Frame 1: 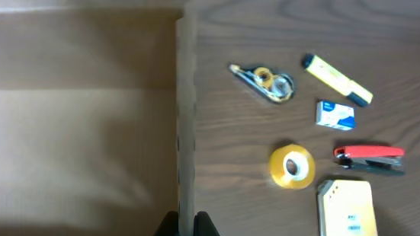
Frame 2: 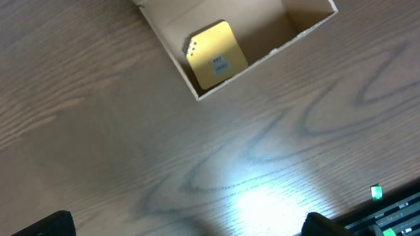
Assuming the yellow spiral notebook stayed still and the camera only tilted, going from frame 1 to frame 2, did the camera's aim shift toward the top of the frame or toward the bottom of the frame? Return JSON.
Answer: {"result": "toward the bottom of the frame"}
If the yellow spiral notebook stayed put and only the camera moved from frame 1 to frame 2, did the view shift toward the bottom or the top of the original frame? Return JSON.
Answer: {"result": "the bottom"}
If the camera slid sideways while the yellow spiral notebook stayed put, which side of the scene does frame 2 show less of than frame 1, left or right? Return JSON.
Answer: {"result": "left"}
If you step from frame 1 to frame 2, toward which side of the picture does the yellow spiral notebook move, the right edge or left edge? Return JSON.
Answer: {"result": "left edge"}
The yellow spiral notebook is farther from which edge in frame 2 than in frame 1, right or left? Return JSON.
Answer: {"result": "right"}
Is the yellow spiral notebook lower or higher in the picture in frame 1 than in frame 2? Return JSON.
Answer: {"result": "lower"}
